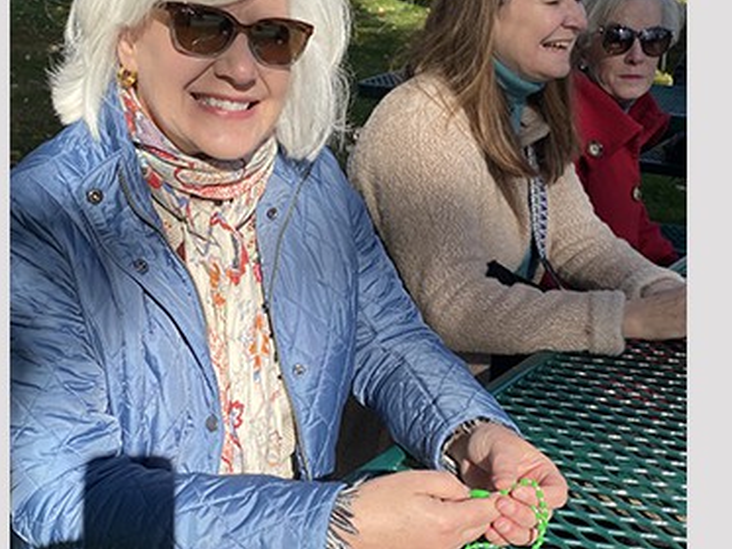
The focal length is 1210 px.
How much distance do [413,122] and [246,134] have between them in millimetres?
785

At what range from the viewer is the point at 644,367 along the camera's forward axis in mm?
2333

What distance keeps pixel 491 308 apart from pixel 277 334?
0.64 meters

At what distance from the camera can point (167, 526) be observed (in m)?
1.39

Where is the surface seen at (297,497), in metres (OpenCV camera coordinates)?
(-0.08, 0.26, 1.40)

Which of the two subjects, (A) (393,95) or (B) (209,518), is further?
(A) (393,95)

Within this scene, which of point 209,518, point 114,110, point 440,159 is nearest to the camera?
point 209,518

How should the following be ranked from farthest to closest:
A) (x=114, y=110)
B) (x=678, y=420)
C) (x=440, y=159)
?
(x=440, y=159), (x=678, y=420), (x=114, y=110)

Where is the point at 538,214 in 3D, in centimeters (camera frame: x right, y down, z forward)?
(38, -13, 264)

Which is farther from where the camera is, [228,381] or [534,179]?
[534,179]

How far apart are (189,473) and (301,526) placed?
200 mm

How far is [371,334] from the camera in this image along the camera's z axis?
6.50 feet

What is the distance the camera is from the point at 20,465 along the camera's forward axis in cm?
143

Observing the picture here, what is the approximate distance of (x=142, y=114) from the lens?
1752 mm

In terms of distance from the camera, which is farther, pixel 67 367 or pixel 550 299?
pixel 550 299

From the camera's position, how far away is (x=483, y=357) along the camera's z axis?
8.36ft

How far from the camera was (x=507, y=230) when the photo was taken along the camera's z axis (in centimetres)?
253

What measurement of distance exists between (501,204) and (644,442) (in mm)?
697

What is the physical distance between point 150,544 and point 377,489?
27cm

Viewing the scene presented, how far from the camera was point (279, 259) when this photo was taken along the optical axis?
1.82 meters

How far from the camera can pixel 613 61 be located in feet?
10.9

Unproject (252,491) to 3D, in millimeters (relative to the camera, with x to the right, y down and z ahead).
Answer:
(-133, 253, 1412)

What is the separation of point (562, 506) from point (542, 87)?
3.97 feet
